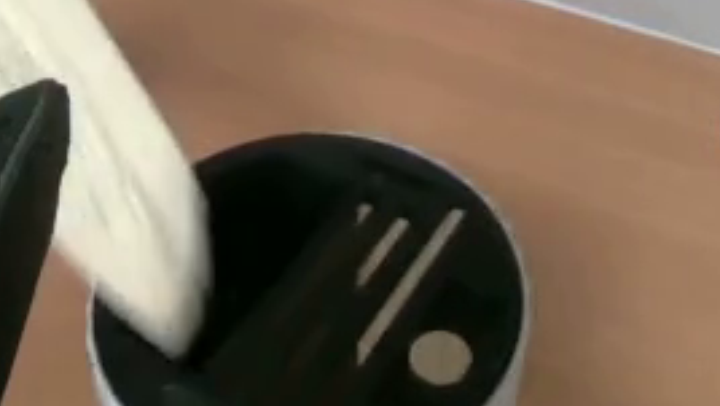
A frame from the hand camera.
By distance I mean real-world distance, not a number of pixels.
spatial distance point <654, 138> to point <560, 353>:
194 mm
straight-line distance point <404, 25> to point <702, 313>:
327 mm
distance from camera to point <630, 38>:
671 mm
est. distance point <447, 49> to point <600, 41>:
116 mm
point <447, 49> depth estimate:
679 mm
